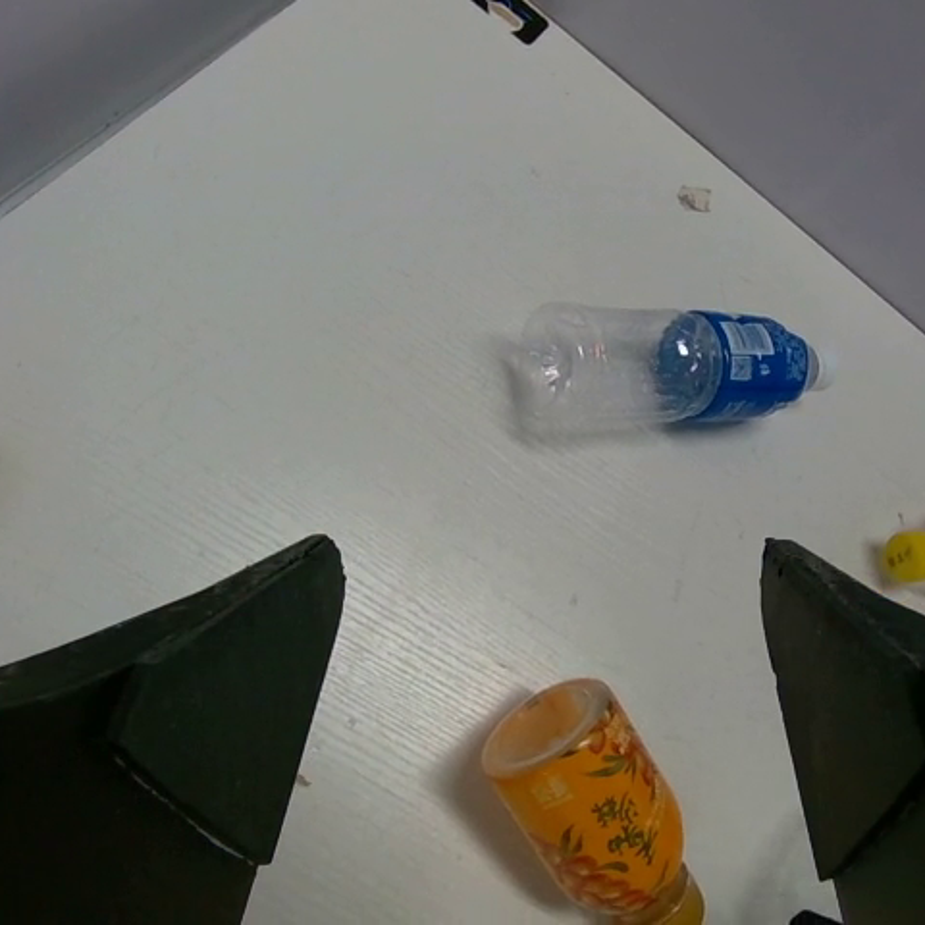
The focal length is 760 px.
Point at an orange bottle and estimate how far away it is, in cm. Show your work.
Location: (590, 810)
Opposite edges: (533, 847), (659, 771)
Apparent size = √((659 - 533)² + (847 - 771)²) = 147 px
Real size ≈ 5.9 cm
Depth = focal length × real size / apparent size = 760 × 5.9 / 147 = 30.5 cm
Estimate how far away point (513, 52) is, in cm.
50.5
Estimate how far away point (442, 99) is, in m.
0.467
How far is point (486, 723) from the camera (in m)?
0.356
